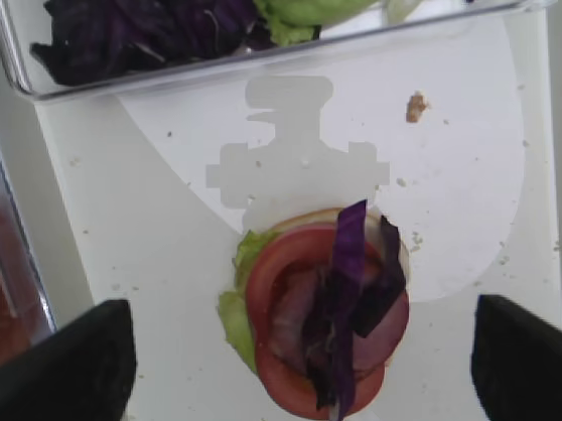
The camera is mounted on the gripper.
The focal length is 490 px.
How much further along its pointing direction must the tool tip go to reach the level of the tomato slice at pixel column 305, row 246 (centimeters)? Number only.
9.2
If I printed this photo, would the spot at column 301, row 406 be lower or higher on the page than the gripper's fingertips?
lower
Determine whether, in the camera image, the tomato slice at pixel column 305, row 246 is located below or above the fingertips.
above
